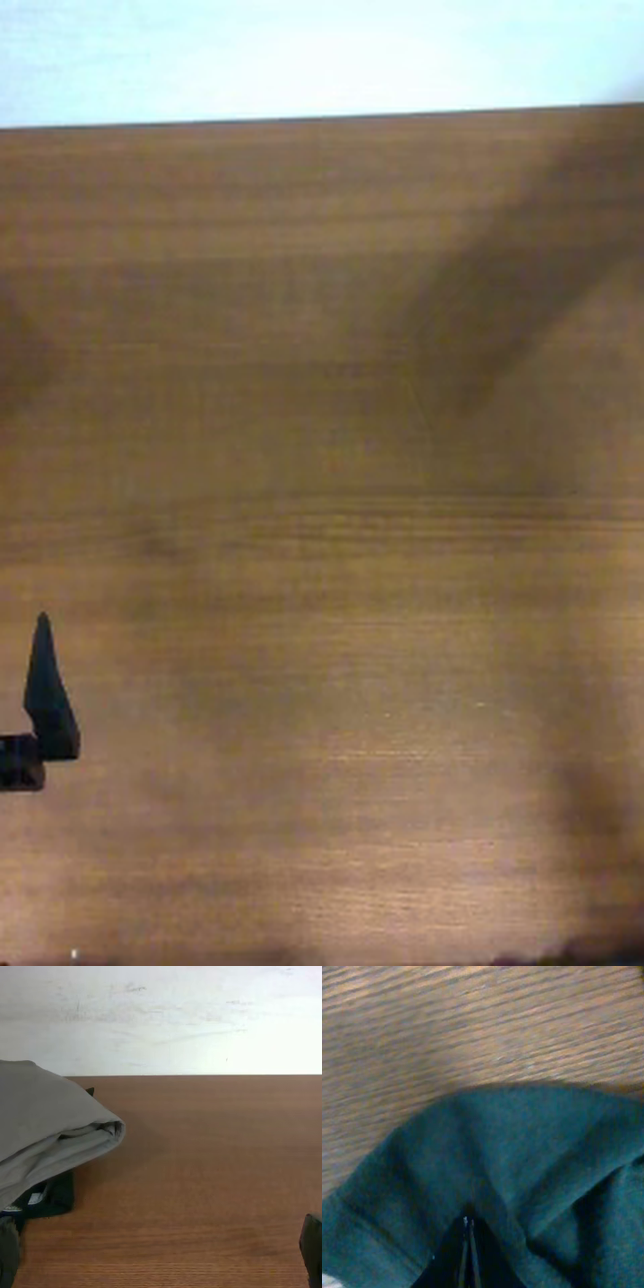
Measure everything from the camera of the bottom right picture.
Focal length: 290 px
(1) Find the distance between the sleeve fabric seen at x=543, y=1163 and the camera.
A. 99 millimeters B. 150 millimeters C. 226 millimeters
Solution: A
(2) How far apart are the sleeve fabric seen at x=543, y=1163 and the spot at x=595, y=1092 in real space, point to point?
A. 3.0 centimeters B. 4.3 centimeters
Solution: A
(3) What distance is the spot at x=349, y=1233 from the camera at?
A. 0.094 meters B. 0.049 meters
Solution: A
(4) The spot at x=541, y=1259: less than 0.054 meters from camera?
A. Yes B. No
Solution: B
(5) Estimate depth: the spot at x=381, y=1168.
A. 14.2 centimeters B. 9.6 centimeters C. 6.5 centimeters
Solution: B
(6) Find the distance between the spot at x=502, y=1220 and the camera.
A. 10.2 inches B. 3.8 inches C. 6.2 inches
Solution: B
